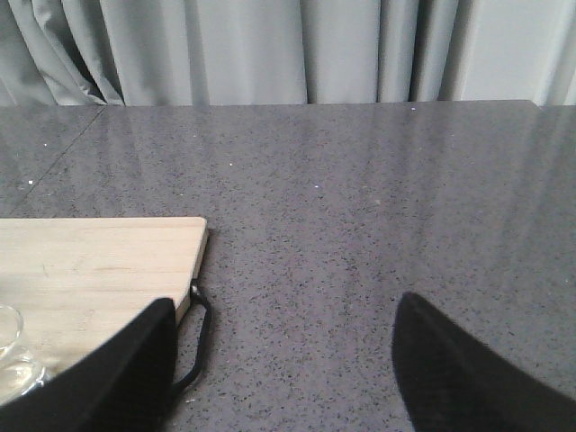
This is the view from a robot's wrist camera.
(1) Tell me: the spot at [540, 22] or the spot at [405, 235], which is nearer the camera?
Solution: spot at [405, 235]
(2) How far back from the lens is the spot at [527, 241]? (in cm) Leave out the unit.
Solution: 41.7
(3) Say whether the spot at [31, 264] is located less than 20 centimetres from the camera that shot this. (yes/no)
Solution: No
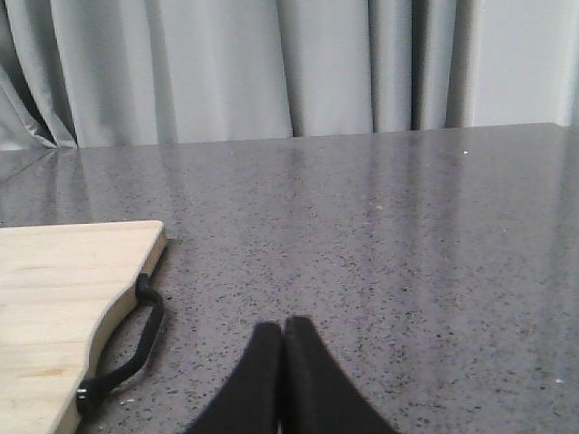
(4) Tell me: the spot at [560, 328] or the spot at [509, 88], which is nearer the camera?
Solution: spot at [560, 328]
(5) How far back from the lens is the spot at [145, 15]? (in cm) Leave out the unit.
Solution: 67.5
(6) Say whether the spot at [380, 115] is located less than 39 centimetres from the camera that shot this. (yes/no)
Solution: No
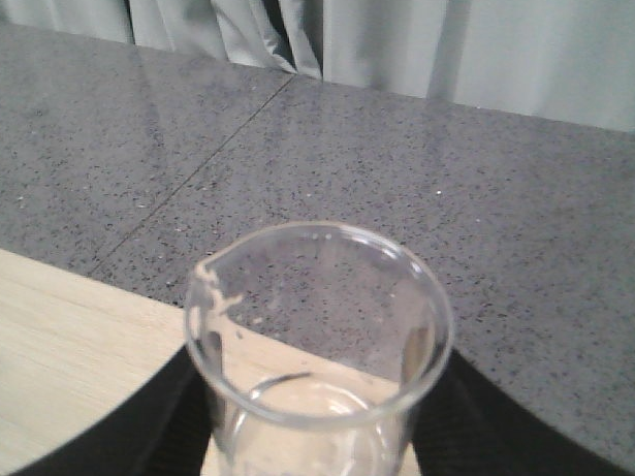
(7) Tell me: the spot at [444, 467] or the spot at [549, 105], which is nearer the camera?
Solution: spot at [444, 467]
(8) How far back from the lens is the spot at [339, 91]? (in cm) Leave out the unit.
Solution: 48.8
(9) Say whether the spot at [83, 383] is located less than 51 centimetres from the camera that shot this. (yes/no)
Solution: Yes
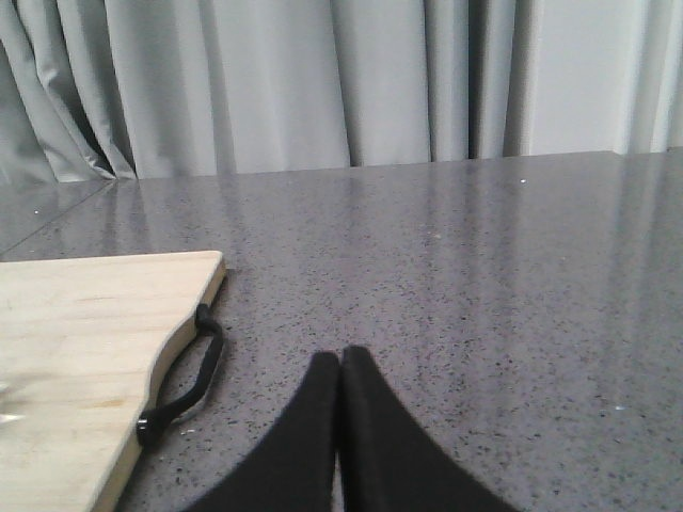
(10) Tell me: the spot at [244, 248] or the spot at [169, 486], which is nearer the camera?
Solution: spot at [169, 486]
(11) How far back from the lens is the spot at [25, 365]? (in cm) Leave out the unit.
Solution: 27.2
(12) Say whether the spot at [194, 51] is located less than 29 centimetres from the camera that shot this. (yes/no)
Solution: No
